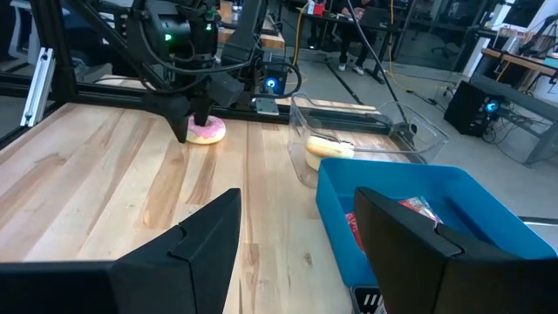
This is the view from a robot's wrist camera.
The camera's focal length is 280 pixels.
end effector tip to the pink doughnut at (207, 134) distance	0.437 metres
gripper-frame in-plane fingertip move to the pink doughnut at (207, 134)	0.140 metres to the left, 0.092 metres down
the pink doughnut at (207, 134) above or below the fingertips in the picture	above
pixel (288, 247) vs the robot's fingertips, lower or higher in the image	lower
